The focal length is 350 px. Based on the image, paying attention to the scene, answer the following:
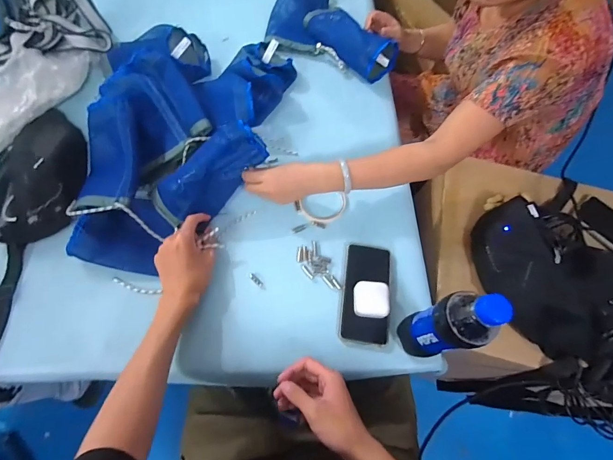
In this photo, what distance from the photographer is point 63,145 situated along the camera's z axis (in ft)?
2.023

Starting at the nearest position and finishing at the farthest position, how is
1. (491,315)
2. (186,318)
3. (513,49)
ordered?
1. (491,315)
2. (186,318)
3. (513,49)

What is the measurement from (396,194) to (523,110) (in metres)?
0.246

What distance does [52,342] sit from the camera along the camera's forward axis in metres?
0.541

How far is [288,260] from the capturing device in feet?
2.001

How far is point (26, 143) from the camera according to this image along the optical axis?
0.604 meters

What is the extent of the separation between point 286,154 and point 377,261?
0.276m

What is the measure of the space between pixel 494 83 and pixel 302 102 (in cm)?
36.0

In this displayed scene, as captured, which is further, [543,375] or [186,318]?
[543,375]

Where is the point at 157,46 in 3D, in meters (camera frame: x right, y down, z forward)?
(-0.293, -0.362, 0.658)

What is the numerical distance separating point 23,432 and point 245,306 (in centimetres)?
103.5

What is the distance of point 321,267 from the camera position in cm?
60.8

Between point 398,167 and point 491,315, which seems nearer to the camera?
point 491,315

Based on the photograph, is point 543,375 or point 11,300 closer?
point 11,300

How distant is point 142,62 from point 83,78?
0.483ft

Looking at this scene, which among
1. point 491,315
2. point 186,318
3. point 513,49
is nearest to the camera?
point 491,315

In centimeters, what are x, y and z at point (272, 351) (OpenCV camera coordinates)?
(-5.5, 18.8, 55.1)

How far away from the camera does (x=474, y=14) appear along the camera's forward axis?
744mm

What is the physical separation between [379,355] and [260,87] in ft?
1.780

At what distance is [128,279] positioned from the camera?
1.863 ft

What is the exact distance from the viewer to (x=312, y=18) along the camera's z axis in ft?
2.637

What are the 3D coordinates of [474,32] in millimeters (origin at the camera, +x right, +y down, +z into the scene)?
(360, -424, 753)

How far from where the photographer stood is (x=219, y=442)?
585mm
